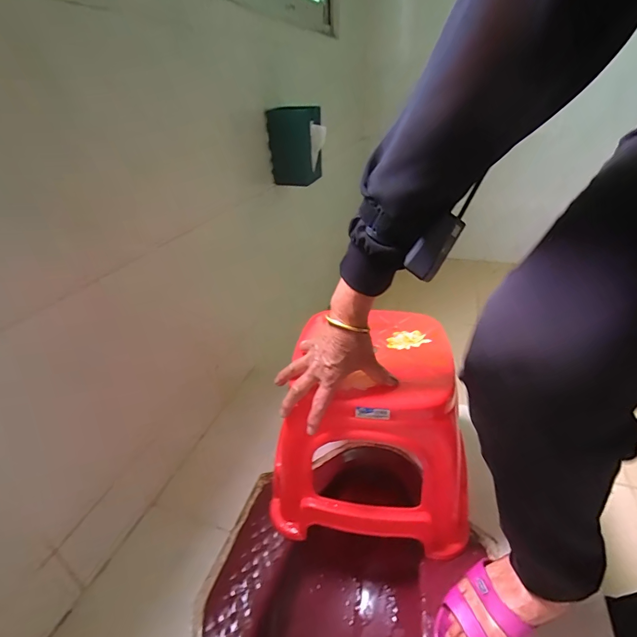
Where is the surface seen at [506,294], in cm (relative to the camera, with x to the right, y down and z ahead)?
(15.0, -1.9, 30.3)

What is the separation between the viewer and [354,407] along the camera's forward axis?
19.56 inches

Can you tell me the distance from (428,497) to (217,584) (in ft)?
1.08

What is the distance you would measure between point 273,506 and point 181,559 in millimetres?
159

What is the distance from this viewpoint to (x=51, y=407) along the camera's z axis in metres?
0.48

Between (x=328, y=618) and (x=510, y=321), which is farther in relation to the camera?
(x=328, y=618)

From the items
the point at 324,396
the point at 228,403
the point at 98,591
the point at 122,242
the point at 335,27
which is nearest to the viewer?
the point at 324,396

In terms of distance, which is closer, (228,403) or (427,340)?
(427,340)

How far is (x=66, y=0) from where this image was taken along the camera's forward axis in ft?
1.39

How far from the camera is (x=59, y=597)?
516mm

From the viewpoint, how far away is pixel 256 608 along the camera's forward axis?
21.17 inches

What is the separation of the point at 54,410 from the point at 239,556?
0.35 m

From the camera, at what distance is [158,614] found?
0.54 m

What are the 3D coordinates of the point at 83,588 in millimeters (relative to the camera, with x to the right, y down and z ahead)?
(-336, 387, 547)

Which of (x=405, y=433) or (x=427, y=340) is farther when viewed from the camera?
(x=427, y=340)

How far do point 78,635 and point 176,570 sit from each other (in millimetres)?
132

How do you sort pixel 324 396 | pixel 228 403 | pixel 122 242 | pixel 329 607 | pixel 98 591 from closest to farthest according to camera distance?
pixel 324 396
pixel 98 591
pixel 329 607
pixel 122 242
pixel 228 403

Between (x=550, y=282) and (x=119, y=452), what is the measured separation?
2.030 ft

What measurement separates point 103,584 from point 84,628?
5.3 centimetres

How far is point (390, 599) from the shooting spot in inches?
23.70

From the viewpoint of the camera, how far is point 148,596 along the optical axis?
55.4cm

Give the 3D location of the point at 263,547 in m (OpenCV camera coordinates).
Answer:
(-0.086, 0.363, 0.603)

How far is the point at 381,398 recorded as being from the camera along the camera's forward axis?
1.635 feet
